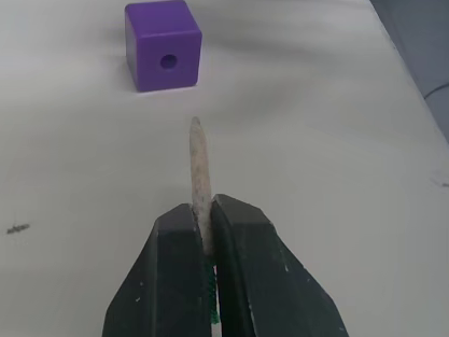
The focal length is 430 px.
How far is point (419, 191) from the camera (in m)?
0.159
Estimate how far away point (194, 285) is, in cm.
6.7
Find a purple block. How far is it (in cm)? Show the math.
Location: (163, 44)
Opposite edges: (160, 1), (167, 89)
Size in the image = √((167 - 160)² + (89 - 1)²) = 88 px
Physical size ≈ 3.9 cm
Depth = focal length · physical size / size in the image = 430 · 3.9 / 88 = 19.1 cm
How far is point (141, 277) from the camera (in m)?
0.071
